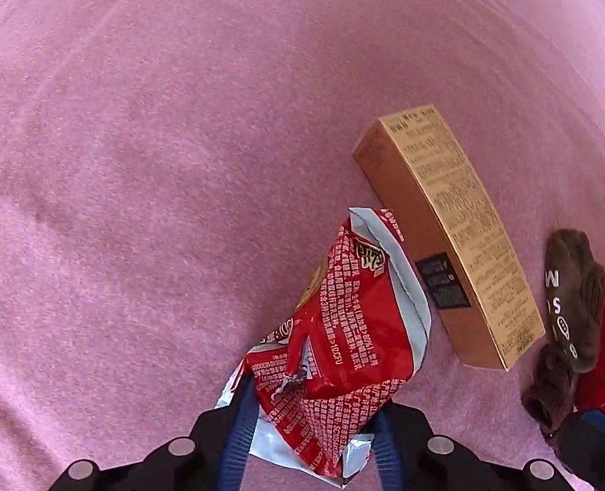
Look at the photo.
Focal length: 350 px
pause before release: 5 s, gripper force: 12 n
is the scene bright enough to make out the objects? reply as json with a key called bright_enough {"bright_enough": true}
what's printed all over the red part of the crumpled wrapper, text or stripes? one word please text
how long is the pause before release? the pause before release is 5 s.
The surface at [148, 313] — depth? A rough figure will do. 152 mm
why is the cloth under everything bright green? it isn't green, it's pink
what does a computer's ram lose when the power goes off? the data stored in it
Give me the range from the camera to the surface at [156, 435]. A rough figure will do. 138 mm
Which is closer: the pink bedspread at [112, 173], the crumpled red-and-silver foil snack wrapper at [343, 337]? The crumpled red-and-silver foil snack wrapper
The surface at [255, 24] and the surface at [219, 327]: which one is nearer to the camera? The surface at [219, 327]
